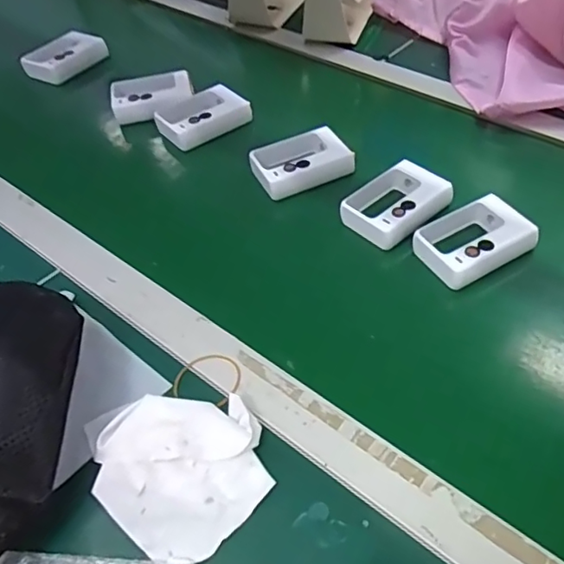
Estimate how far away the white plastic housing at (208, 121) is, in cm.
66.4
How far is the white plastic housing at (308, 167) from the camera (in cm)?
59.5
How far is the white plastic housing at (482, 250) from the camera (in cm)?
50.6
